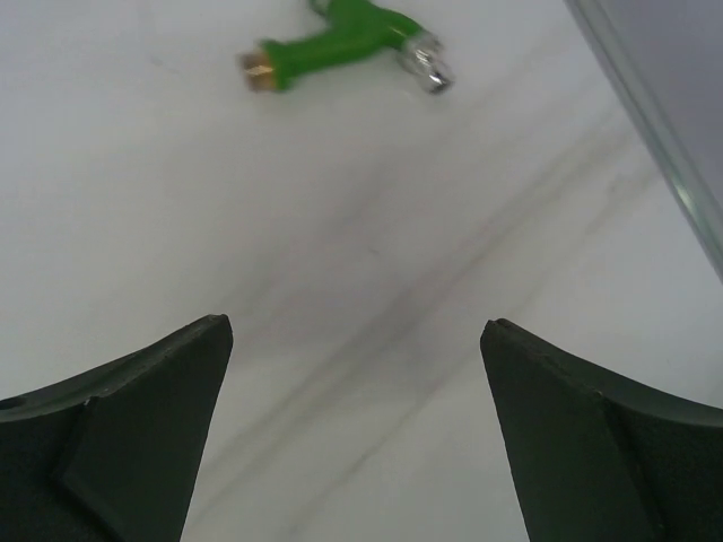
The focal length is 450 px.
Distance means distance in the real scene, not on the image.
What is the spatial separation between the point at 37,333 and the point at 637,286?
0.299 meters

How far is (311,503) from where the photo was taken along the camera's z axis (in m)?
0.191

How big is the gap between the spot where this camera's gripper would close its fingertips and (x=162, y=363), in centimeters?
6.4

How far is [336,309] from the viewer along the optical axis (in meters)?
0.217

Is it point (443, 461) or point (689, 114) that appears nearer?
point (443, 461)

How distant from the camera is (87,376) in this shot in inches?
3.58

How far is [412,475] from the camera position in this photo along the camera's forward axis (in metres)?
0.198

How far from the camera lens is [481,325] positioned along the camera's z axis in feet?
0.726

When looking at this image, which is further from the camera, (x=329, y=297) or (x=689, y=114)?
(x=689, y=114)

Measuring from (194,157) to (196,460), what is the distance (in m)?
0.167

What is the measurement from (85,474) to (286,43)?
0.228m

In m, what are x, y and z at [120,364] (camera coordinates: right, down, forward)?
(-0.054, 0.020, 0.097)

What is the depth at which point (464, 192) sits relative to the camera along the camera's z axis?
0.243 m

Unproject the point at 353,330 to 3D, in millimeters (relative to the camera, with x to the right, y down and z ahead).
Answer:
(-6, 27, 215)

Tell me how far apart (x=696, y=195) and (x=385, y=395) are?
213 millimetres

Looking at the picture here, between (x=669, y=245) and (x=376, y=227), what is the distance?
0.164 m

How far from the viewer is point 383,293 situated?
222 mm

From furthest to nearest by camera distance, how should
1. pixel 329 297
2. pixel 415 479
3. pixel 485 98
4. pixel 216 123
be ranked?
pixel 485 98, pixel 216 123, pixel 329 297, pixel 415 479

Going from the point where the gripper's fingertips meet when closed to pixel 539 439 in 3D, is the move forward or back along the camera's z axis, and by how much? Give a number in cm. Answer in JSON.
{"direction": "back", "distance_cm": 4.4}

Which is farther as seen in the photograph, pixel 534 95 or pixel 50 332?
pixel 534 95

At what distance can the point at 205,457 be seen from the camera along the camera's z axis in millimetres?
193

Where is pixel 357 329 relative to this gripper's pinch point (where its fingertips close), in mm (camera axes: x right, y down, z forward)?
(2, 9, 67)

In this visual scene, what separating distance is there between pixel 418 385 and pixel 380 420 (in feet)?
0.080

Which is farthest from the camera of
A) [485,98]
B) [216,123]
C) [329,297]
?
[485,98]

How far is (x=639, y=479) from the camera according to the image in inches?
2.67

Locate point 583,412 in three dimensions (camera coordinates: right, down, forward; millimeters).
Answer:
(42, 27, 85)

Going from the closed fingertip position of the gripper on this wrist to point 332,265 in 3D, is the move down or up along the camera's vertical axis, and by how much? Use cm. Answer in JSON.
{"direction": "up", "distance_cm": 2.2}
